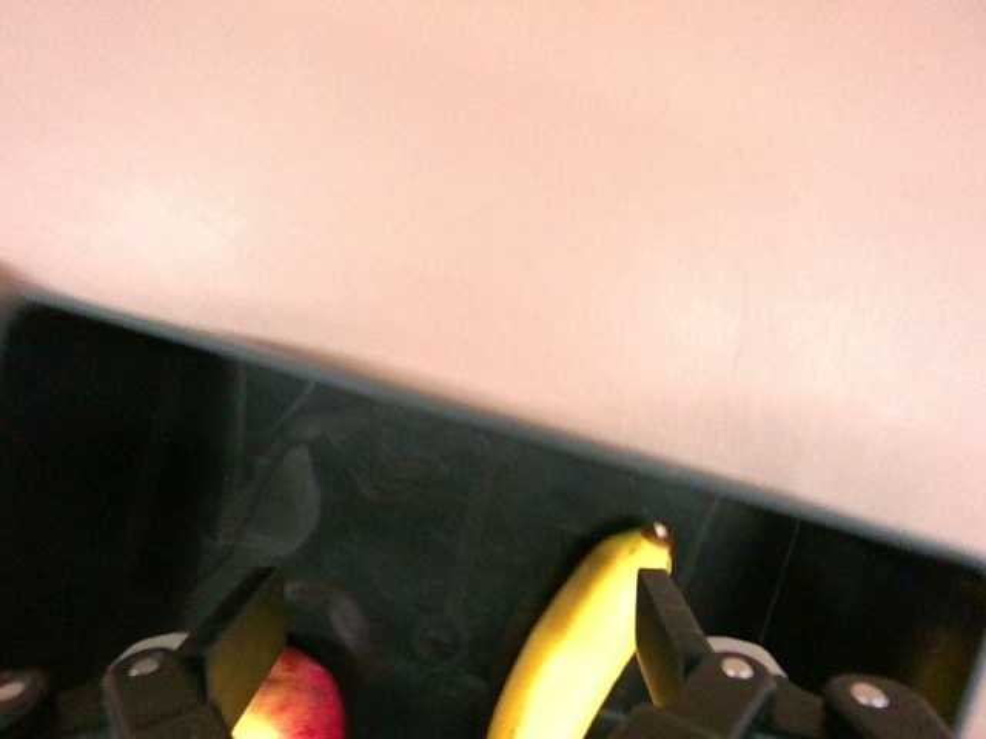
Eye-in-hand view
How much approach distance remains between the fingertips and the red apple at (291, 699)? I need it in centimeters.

6.4

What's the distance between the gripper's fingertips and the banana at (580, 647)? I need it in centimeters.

10.4

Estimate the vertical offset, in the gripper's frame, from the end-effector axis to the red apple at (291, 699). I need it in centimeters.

7.2 down

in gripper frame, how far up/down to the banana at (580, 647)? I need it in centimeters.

5.6 down

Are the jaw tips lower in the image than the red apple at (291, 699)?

no

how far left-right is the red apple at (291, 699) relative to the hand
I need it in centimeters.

7.1 to the left

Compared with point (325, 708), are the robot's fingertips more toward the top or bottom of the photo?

top

